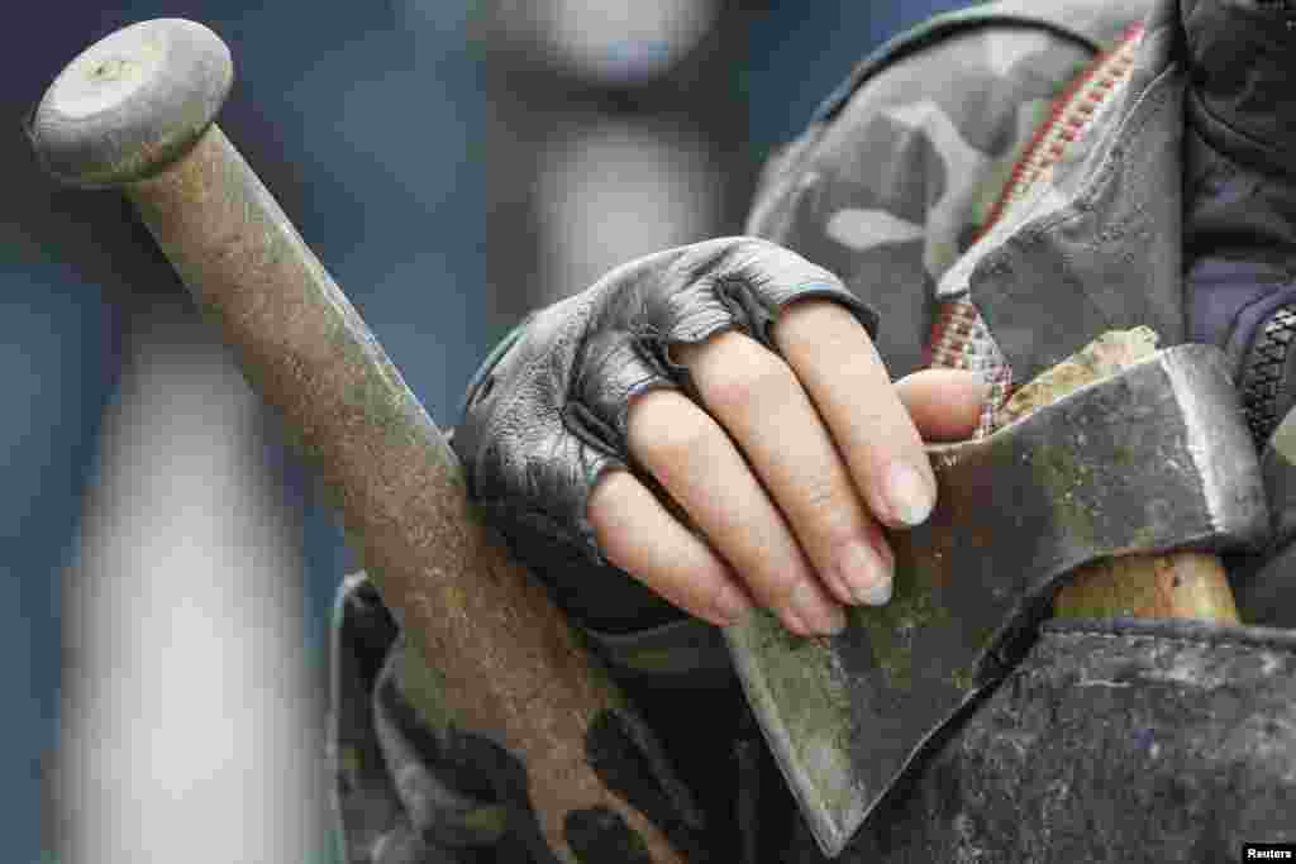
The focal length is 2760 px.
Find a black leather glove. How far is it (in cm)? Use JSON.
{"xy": [594, 392], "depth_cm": 67.5}
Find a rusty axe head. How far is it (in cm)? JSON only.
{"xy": [1000, 571], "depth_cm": 65.0}
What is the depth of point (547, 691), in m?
0.728
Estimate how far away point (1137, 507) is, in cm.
62.3
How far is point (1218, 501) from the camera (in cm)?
61.5
